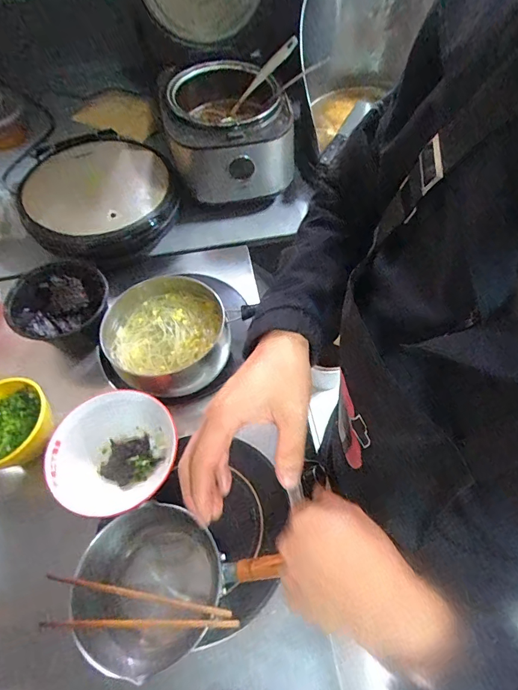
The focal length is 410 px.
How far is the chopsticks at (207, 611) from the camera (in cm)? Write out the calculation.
Endpoints: (48, 579), (232, 614)
True size ≈ 22.2 cm
Size in pixels = √((232 - 48)² + (614 - 579)²) = 187 px
Distance from the camera = focal length · true size / size in pixels = 410 · 22.2 / 187 = 48.7 cm
